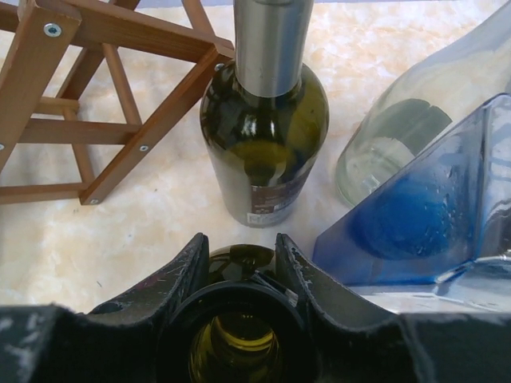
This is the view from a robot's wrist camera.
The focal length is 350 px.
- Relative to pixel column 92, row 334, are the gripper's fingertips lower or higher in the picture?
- Higher.
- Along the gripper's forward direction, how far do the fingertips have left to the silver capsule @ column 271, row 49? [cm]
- Approximately 4.2 cm.
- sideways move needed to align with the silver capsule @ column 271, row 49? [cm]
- 1.1 cm right.
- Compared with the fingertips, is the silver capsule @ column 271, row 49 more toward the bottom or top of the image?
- Top.
